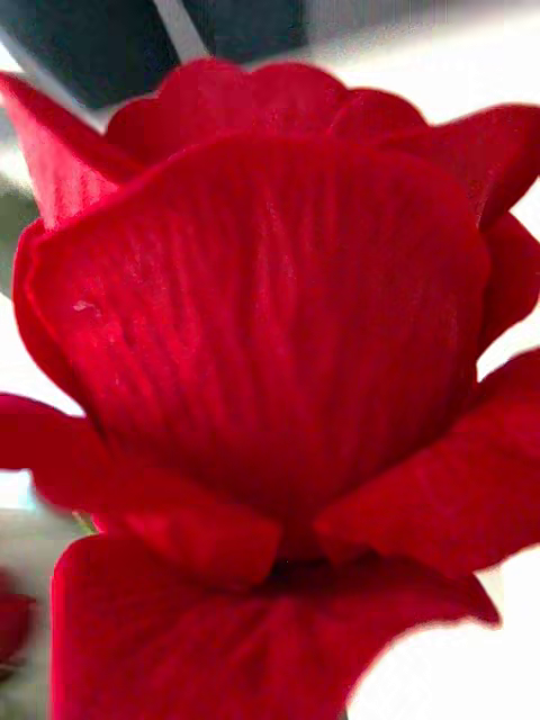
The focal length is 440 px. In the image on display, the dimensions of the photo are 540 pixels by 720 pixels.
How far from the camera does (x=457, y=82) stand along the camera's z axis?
265 millimetres

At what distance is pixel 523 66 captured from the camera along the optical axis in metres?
0.257

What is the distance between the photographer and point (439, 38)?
10.86 inches

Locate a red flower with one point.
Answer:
(270, 339)
